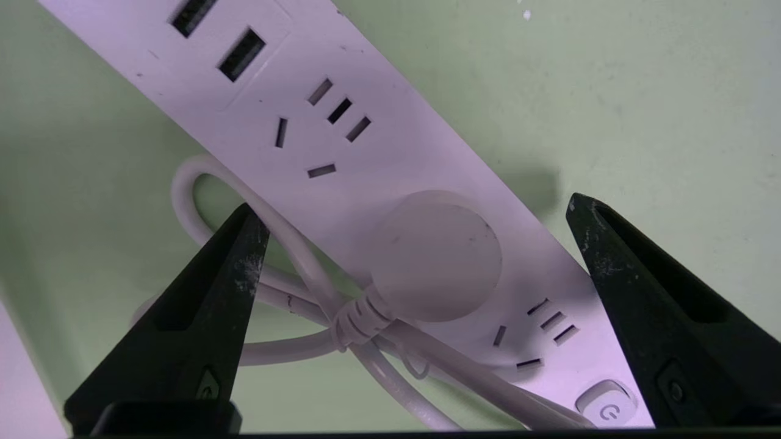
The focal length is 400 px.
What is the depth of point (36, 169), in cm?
13.3
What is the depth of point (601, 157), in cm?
13.0
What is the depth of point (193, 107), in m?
0.088
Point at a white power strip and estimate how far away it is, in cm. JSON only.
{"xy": [272, 81], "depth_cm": 8.8}
